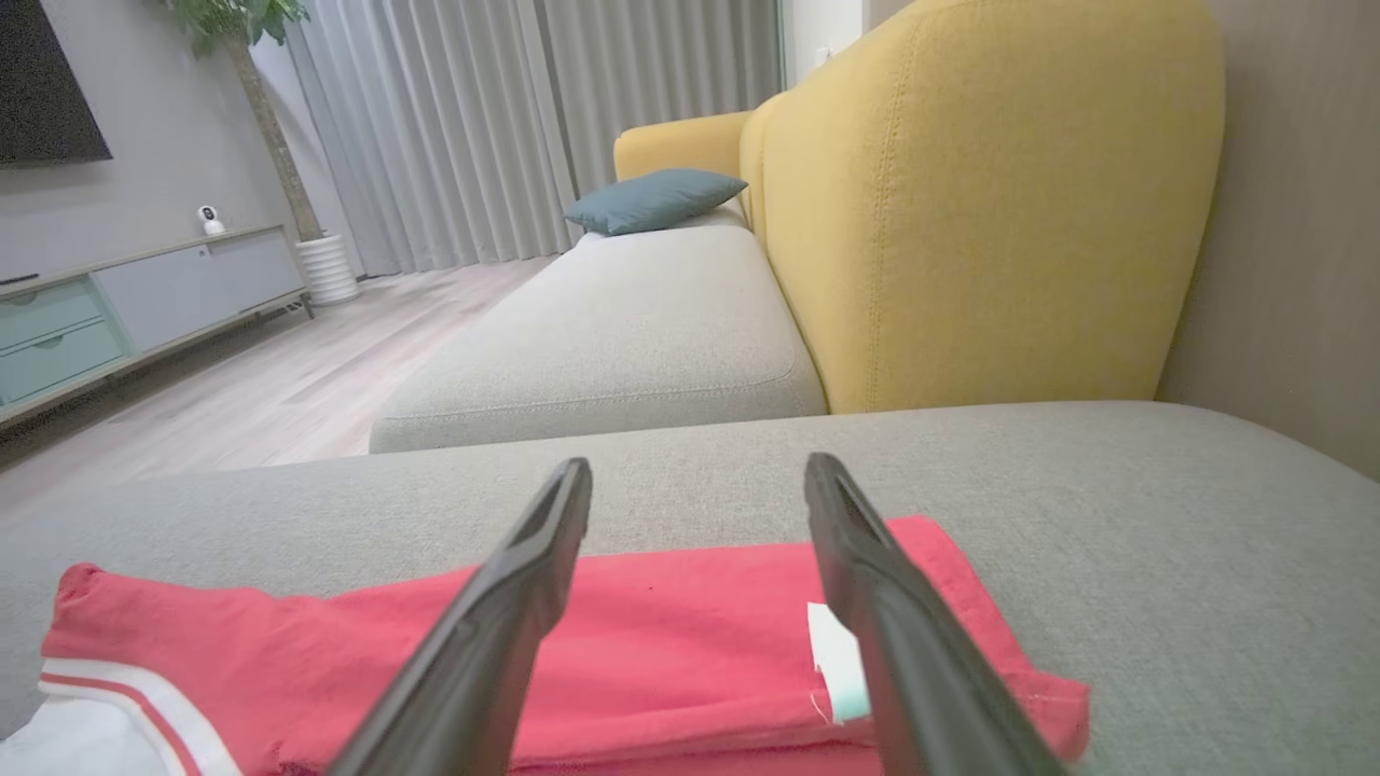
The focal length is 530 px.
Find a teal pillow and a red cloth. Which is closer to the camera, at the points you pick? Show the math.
Teal pillow: at (663, 197), depth ≈ 160.4 cm
Red cloth: at (677, 686), depth ≈ 19.3 cm
Compare the depths: 19.3 < 160.4
Closer to the camera: red cloth
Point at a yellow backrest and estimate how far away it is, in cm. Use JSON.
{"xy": [984, 160], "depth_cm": 41.6}
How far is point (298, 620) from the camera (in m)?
0.22
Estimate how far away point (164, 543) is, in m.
0.36
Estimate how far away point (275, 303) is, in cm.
258.7
